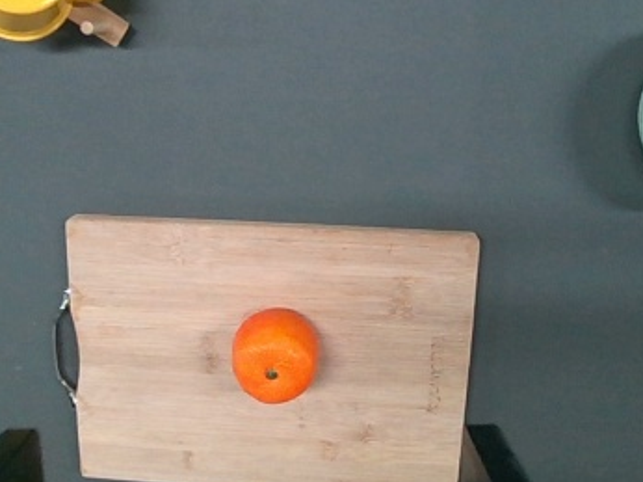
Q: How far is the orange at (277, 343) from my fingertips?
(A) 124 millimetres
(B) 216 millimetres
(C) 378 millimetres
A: (C) 378 millimetres
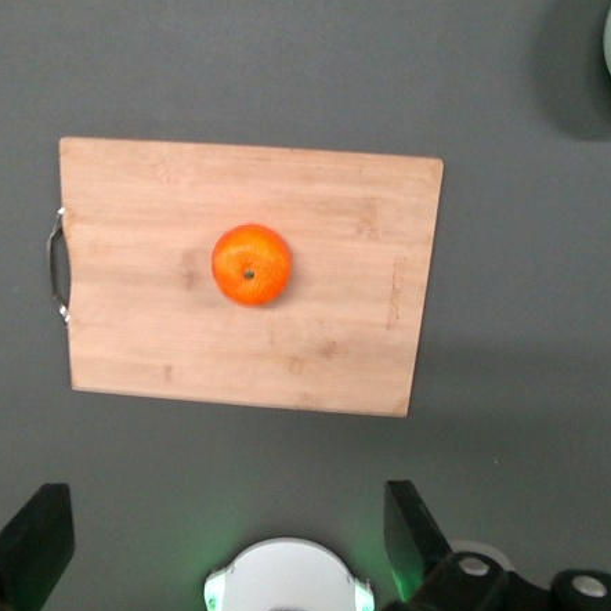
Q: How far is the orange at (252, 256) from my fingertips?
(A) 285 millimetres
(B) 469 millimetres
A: (A) 285 millimetres
